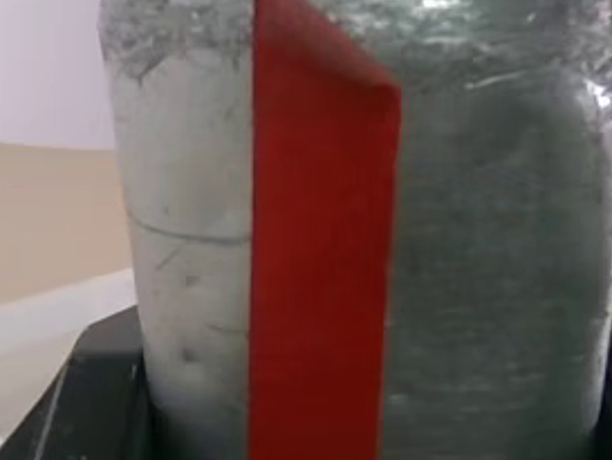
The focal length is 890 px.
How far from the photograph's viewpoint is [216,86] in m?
0.060

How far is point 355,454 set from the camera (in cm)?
6.5

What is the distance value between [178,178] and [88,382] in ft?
0.069

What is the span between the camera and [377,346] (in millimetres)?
62

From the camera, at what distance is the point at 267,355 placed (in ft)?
0.208

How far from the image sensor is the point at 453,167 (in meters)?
0.060

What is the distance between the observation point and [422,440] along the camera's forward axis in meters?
0.065

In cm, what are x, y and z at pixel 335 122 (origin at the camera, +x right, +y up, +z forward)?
(0.2, 0.7, 5.9)

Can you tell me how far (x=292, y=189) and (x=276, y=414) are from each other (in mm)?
17

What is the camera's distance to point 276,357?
0.063 m

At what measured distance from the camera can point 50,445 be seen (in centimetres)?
6.7

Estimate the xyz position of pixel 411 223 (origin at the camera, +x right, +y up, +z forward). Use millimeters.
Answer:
(7, 0, 60)

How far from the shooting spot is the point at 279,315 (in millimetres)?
62

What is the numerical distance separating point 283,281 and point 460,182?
14 mm

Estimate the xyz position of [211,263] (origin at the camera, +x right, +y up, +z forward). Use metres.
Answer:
(-0.007, -0.002, 0.064)

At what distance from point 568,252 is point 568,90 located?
0.011 meters
